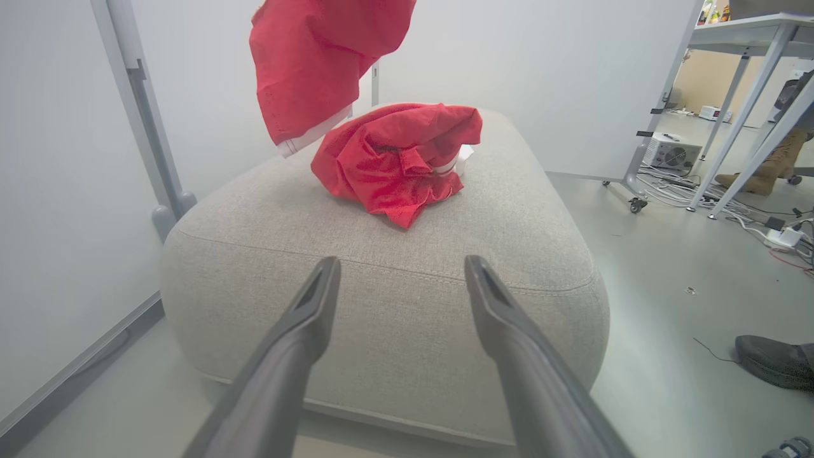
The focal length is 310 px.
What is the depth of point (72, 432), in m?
0.462
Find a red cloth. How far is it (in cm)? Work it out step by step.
Pixel: (379, 153)
Endpoints: (371, 212), (418, 104)
Size in the image = sqrt((418 - 371)**2 + (212 - 104)**2) = 118 px
Physical size ~ 13.3 cm
Distance from the camera = focal length * physical size / size in the image = 310 * 13.3 / 118 = 34.9 cm
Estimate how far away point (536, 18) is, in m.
1.200
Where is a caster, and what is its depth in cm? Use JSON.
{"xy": [637, 204], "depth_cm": 128.7}
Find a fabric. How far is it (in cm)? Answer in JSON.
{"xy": [405, 373], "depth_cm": 35.6}
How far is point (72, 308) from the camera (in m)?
0.482
